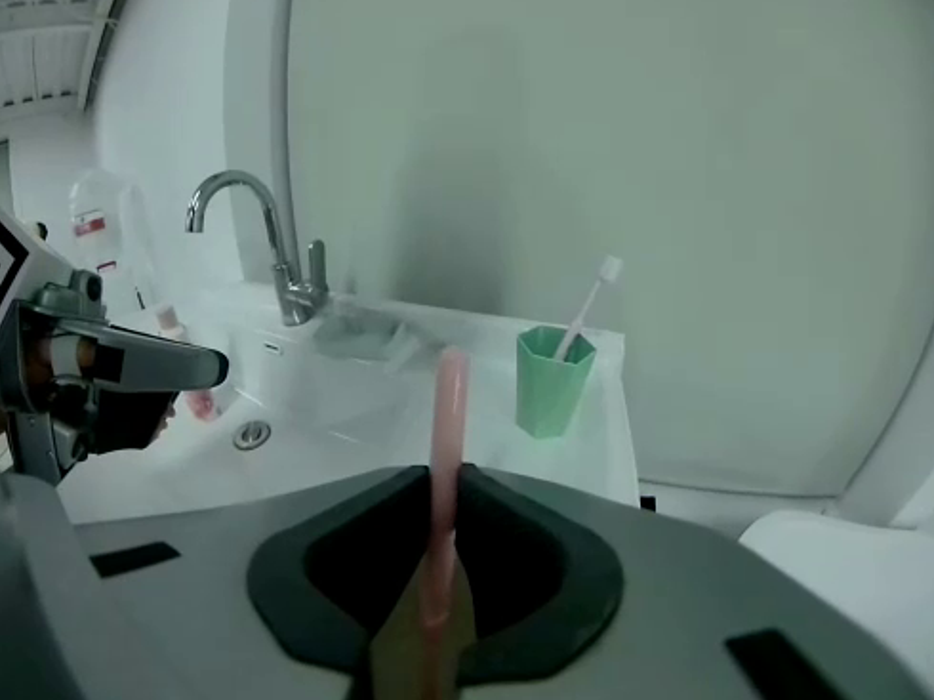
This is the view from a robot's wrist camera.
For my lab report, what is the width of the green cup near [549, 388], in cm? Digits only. 5.8
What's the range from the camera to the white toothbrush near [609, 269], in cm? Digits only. 23.9
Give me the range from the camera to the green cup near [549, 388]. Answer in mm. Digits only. 234
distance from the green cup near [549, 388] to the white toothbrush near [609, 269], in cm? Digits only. 12.0
